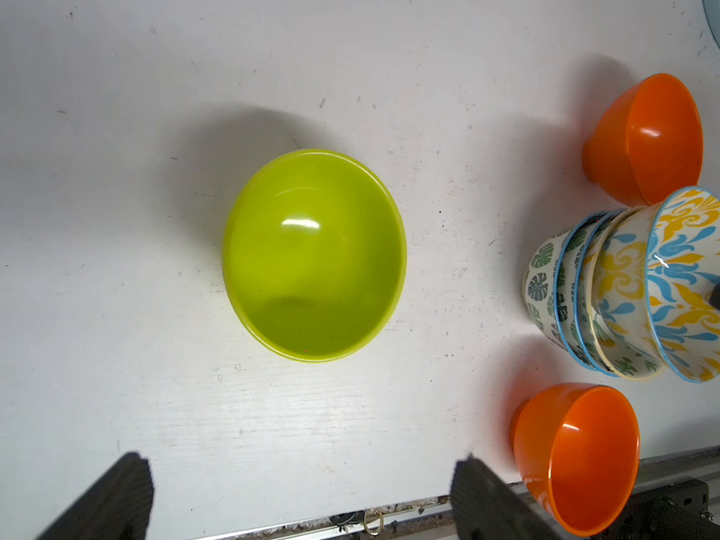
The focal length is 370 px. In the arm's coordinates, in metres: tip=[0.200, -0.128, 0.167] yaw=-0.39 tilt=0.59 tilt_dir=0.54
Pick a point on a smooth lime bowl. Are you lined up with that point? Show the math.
Smooth lime bowl: pixel (313, 255)
Where the gripper would land: (218, 345)
Gap right in the picture ≈ 0.063 m
Gap up in the picture ≈ 0.056 m
Picture right, in the arm's axes = (cos(yaw), sin(yaw)) = (cos(-0.39), sin(-0.39)) = (0.925, -0.380)
Picture up, in the arm's axes = (-sin(yaw), cos(yaw)) = (0.380, 0.925)
Move = gap right * picture right + gap up * picture up = 0.063 * (0.925, -0.380) + 0.056 * (0.380, 0.925) = (0.080, 0.028) m
Goal = tip + move = (0.200, -0.128) + (0.080, 0.028) = (0.280, -0.100) m
Distance to move = sqrt(0.080^2 + 0.028^2) = 0.085 m
Lined up (within 0.02 m)? 0.085 >= 0.02, so no
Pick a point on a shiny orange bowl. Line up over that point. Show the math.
Shiny orange bowl: pixel (563, 470)
Where the gripper would land: (218, 345)
Gap right in the picture ≈ 0.305 m
Gap up in the picture ≈ -0.127 m
Picture right, in the arm's axes = (cos(yaw), sin(yaw)) = (cos(-0.39), sin(-0.39)) = (0.925, -0.380)
Picture up, in the arm's axes = (-sin(yaw), cos(yaw)) = (0.380, 0.925)
Move = gap right * picture right + gap up * picture up = 0.305 * (0.925, -0.380) + (-0.127) * (0.380, 0.925) = (0.234, -0.233) m
Goal = tip + move = (0.200, -0.128) + (0.234, -0.233) = (0.434, -0.361) m
Distance to move = sqrt(0.234^2 + (-0.233)^2) = 0.330 m
Lined up already (within 0.02 m)? 0.330 >= 0.02, so no
